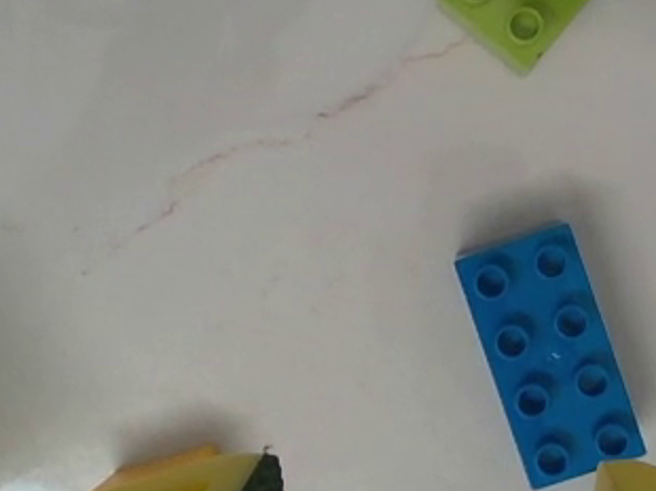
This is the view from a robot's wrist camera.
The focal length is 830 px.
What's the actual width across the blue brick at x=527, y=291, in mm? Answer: 31 millimetres
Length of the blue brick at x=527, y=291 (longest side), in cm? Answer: 6.4 centimetres
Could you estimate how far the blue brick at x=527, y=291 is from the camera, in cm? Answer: 21.4 centimetres
